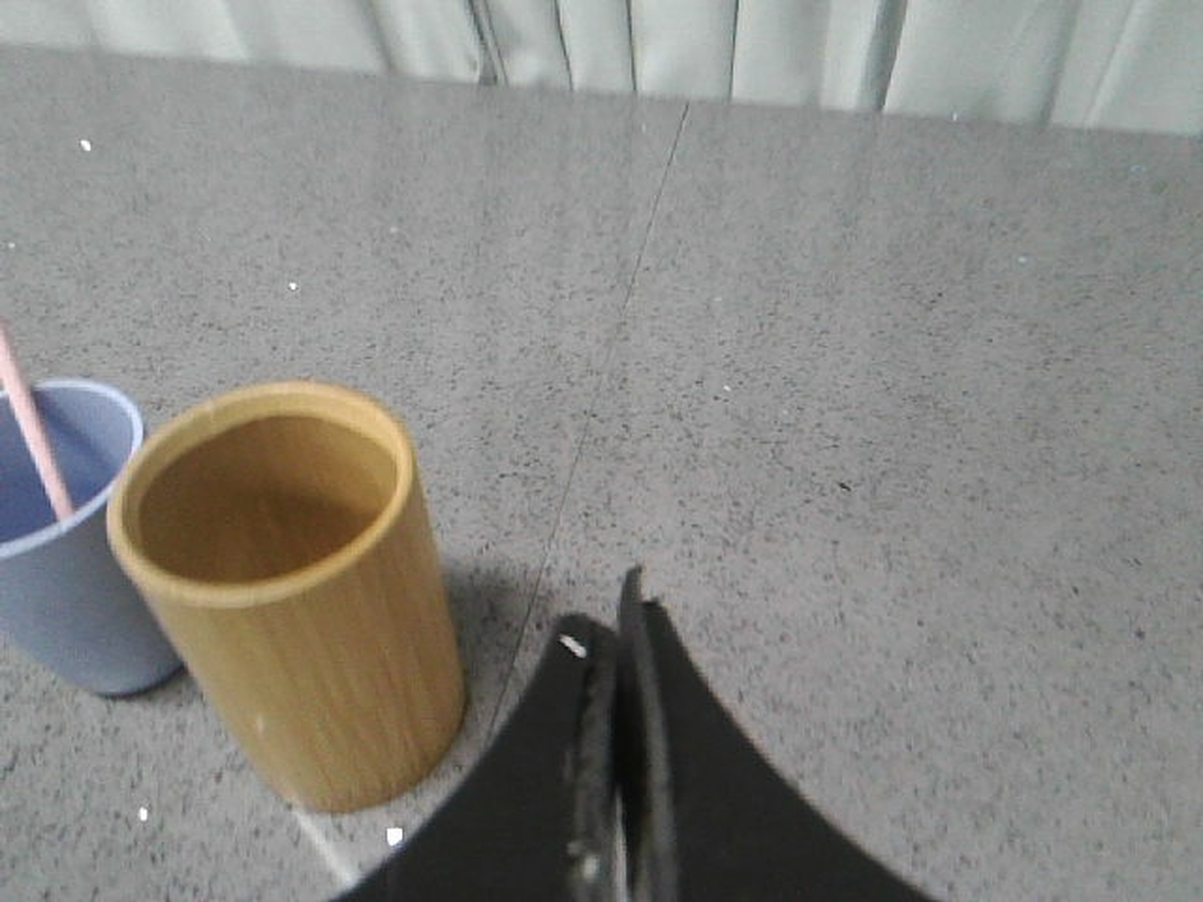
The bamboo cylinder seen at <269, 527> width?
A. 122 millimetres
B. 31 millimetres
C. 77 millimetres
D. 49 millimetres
C
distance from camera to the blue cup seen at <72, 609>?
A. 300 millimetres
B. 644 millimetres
A
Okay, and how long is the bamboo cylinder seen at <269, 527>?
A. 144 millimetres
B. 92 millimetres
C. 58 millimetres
A
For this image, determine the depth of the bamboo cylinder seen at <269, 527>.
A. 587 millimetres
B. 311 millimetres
B
